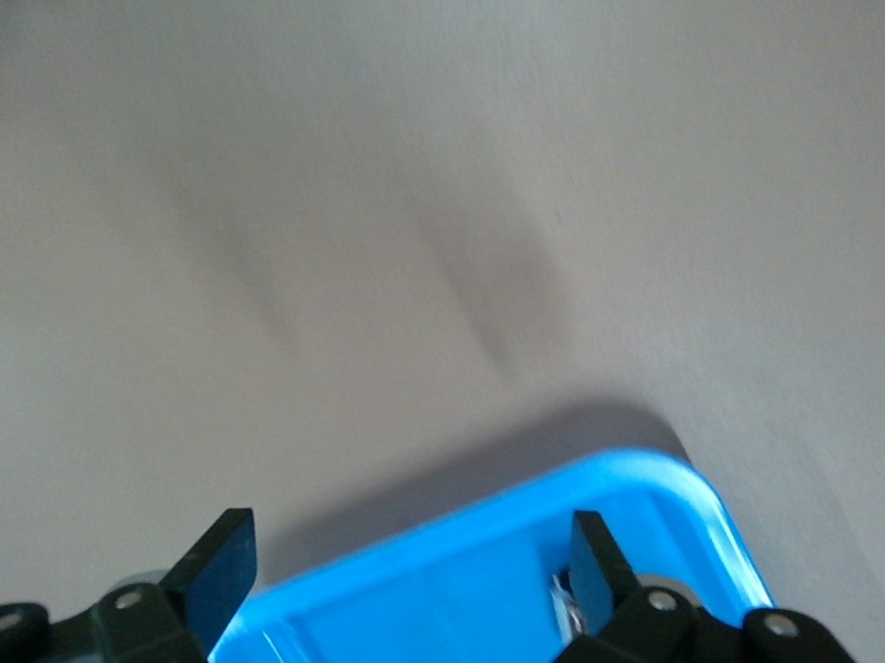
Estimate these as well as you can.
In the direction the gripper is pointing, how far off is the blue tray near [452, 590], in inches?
3.6 in
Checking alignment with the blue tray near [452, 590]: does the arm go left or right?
right
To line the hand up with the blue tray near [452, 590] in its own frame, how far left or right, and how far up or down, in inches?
right by 0.5 in; down by 2.7 in
